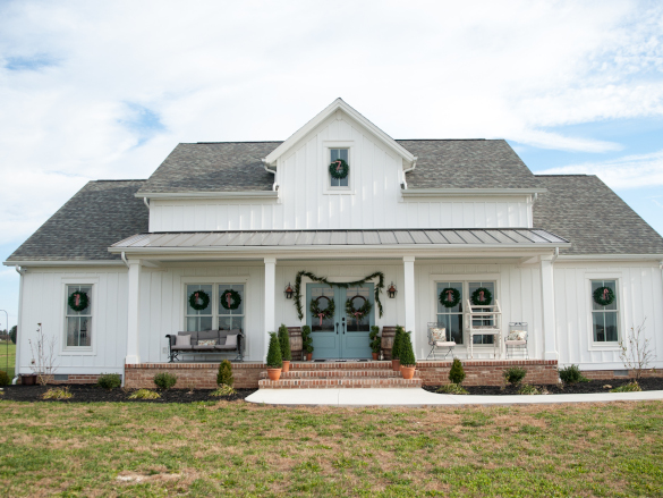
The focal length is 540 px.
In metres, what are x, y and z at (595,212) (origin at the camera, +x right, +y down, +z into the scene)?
(7.99, -1.10, 16.17)

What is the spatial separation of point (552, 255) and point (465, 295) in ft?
8.59

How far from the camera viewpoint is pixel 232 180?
1564 cm

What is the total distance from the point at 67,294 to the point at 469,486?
12.8m

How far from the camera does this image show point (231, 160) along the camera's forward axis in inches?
669

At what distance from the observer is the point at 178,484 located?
565cm

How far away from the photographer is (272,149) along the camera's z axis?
695 inches

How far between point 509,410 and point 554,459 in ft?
9.63

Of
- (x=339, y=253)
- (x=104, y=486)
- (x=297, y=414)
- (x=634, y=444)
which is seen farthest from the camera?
(x=339, y=253)

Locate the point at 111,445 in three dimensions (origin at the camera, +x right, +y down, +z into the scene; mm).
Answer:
(-2846, 2540, 7103)

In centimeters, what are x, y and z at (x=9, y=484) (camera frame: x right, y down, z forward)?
(-333, 244, 571)

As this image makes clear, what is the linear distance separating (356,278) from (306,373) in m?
3.34

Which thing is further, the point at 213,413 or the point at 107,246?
the point at 107,246

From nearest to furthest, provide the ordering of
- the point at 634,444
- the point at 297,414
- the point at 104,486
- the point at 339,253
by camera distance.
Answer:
1. the point at 104,486
2. the point at 634,444
3. the point at 297,414
4. the point at 339,253

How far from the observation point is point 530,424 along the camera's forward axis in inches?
311

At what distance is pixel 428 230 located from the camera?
1456 centimetres

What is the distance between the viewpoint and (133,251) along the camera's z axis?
13.1 metres

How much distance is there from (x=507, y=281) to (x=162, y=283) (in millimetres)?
9374

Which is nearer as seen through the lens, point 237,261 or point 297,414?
point 297,414

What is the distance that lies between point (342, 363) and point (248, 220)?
4.80 meters

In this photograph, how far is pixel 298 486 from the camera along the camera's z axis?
5.56 m

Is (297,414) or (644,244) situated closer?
(297,414)

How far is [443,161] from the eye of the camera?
1677cm
